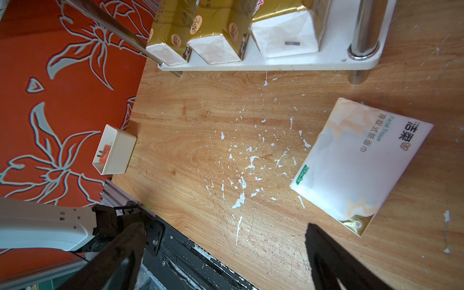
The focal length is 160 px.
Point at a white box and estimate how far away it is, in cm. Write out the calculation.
Pixel: (116, 138)
Opposite edges: (97, 147), (129, 158)
Size in the image = √((129 − 97)² + (158 − 147)²) = 34 px
Actual size ≈ 12.3 cm
Distance from the camera = focal length × actual size / size in the image = 160 × 12.3 / 34 = 57.9 cm
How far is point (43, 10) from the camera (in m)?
0.48
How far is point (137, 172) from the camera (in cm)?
54.6
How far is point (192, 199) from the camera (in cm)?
38.8
